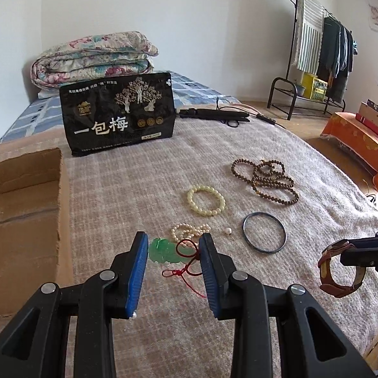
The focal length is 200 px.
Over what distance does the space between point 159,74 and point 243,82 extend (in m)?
1.87

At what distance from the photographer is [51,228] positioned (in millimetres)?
219

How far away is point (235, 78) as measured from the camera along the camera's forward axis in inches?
70.58

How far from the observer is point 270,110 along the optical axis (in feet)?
6.16

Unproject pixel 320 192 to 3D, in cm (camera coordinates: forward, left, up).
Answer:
(34.0, -27.0, -0.7)

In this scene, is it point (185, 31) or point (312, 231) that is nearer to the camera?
point (312, 231)

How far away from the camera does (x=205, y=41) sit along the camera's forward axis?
1421mm

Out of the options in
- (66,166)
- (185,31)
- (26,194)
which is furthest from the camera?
(185,31)

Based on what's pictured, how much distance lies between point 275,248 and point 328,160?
0.37m

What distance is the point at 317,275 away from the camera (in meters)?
0.21

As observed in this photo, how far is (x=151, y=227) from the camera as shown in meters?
0.25

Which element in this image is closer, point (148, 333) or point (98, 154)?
point (148, 333)

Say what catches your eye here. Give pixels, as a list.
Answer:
- watch (337, 290)
- green pendant (163, 252)

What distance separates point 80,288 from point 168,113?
15.65 inches

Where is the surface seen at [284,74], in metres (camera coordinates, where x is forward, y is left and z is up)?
(1.956, -1.232, 1.408)

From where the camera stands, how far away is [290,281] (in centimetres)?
20.5

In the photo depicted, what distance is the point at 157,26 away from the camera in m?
1.17

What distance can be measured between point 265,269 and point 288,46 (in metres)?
2.60
